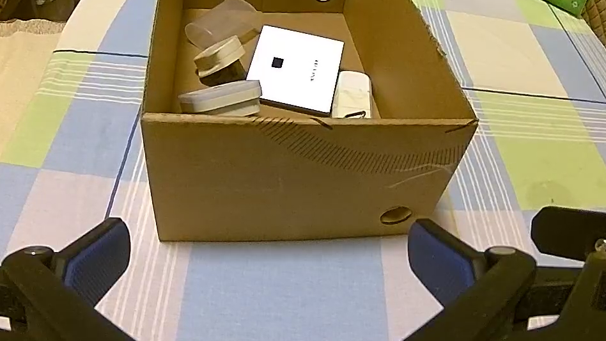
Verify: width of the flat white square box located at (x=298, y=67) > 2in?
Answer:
Yes.
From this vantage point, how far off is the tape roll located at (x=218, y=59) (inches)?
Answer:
18.2
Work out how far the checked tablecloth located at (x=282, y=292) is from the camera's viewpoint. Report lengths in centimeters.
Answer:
33.1
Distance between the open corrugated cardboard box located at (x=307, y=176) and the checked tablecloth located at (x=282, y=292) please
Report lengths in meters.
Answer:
0.095
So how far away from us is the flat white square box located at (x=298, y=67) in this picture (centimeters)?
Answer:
48.5
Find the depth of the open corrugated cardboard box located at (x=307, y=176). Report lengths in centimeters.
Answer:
30.5
